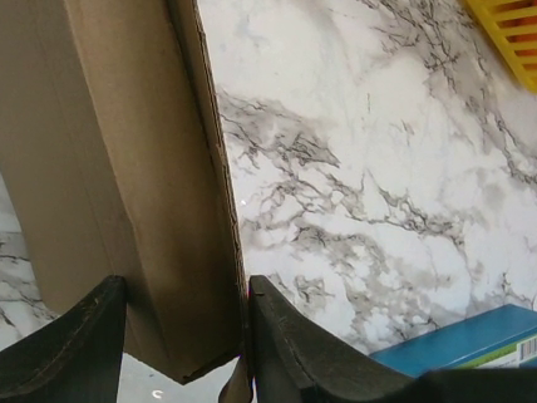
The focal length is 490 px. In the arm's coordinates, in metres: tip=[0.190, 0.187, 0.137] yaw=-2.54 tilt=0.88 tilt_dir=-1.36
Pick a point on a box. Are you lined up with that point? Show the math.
Box: pixel (73, 23)
Spot straight below the gripper: (186, 288)
Offset right in the picture ≈ -0.034 m
Offset up in the picture ≈ 0.069 m
Picture right, in the arm's axes = (cos(yaw), sin(yaw)) = (cos(-2.54), sin(-2.54)) = (-0.824, -0.566)
Picture up, in the arm's axes = (-sin(yaw), cos(yaw)) = (0.566, -0.824)
Move = offset right × picture right + offset up × picture up = -0.034 × (-0.824, -0.566) + 0.069 × (0.566, -0.824) = (0.067, -0.038) m
Target = tip + move = (0.190, 0.187) + (0.067, -0.038) = (0.257, 0.149) m
Length of the move = √(0.067² + (-0.038)²) = 0.077 m
Lined up (within 0.02 m)? 0.077 ≥ 0.02, so no
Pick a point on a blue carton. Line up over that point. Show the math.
Blue carton: pixel (508, 337)
Spot straight below the gripper: (186, 288)
Offset right in the picture ≈ 0.299 m
Offset up in the picture ≈ -0.084 m
Picture right, in the arm's axes = (cos(yaw), sin(yaw)) = (cos(-2.54), sin(-2.54)) = (-0.824, -0.566)
Picture up, in the arm's axes = (-sin(yaw), cos(yaw)) = (0.566, -0.824)
Move = offset right × picture right + offset up × picture up = 0.299 × (-0.824, -0.566) + (-0.084) × (0.566, -0.824) = (-0.294, -0.100) m
Target = tip + move = (0.190, 0.187) + (-0.294, -0.100) = (-0.104, 0.087) m
Length of the move = √((-0.294)² + (-0.100)²) = 0.311 m
Lined up before moving (within 0.02 m)? 0.311 ≥ 0.02, so no
